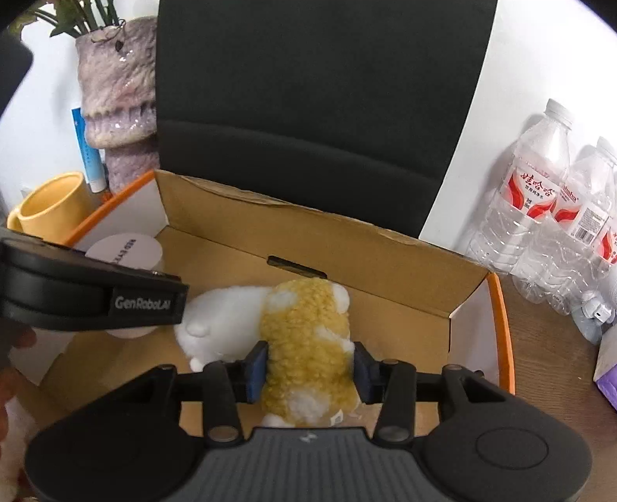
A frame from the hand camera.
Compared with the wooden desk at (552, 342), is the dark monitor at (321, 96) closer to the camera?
yes
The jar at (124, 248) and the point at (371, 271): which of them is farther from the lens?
the point at (371, 271)
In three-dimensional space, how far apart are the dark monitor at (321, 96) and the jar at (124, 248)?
approx. 0.158 m
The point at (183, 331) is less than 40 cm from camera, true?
yes
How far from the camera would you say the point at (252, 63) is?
approx. 0.174 m
